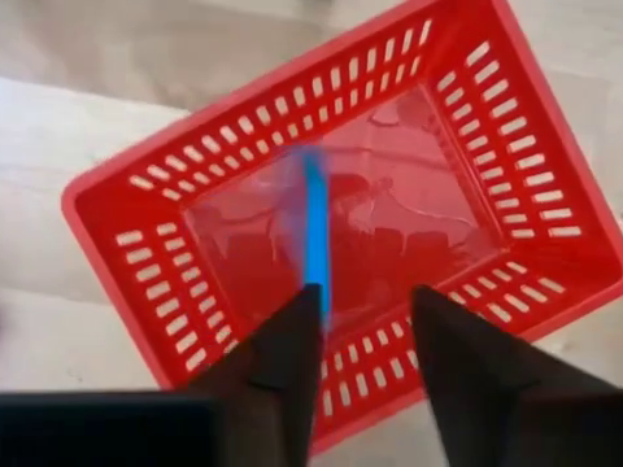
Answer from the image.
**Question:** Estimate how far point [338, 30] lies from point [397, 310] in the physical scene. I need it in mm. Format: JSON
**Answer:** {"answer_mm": 125}

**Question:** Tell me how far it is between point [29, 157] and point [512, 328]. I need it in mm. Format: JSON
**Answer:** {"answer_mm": 208}

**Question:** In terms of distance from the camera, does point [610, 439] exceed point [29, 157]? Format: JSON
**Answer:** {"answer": false}

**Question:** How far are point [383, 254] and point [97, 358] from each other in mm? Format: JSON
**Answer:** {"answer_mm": 135}

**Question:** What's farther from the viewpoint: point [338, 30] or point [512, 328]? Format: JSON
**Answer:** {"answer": "point [338, 30]"}

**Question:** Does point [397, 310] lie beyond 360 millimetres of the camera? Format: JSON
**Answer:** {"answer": false}

